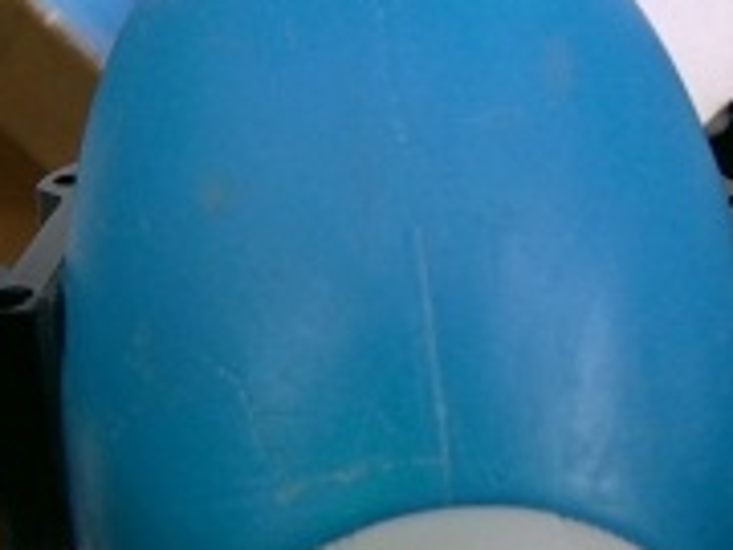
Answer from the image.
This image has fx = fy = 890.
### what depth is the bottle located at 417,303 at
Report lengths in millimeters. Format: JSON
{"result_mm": 69}

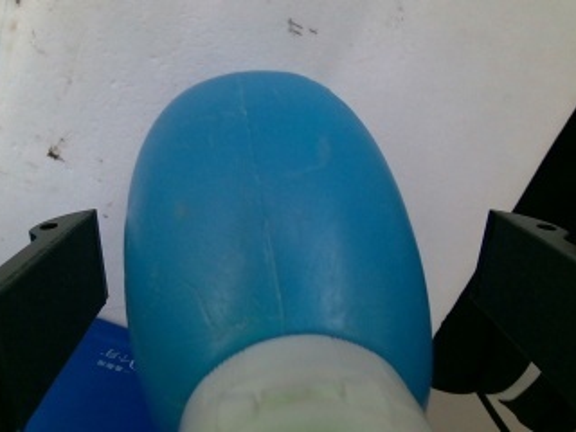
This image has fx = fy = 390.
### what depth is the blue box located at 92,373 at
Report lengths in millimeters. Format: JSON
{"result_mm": 190}

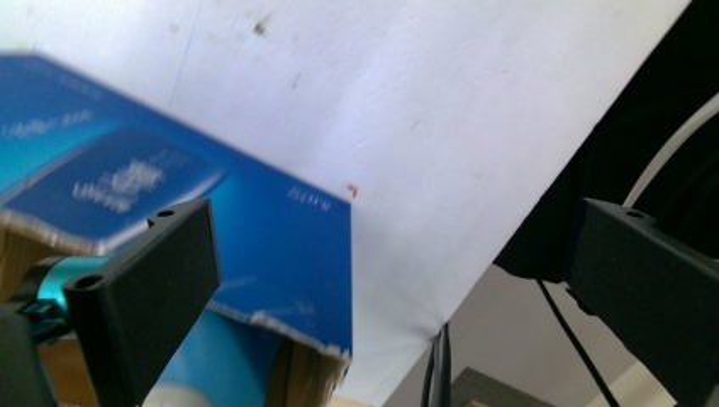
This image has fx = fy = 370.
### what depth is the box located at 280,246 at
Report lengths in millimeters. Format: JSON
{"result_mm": 197}

